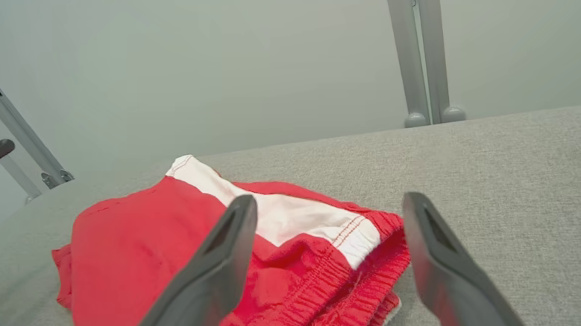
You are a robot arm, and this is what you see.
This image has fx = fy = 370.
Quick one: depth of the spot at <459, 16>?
56.1 cm.

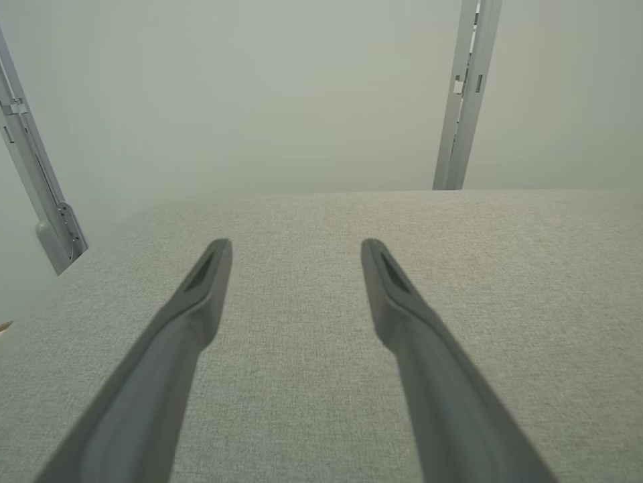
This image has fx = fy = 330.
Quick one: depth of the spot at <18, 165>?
62.0 cm.

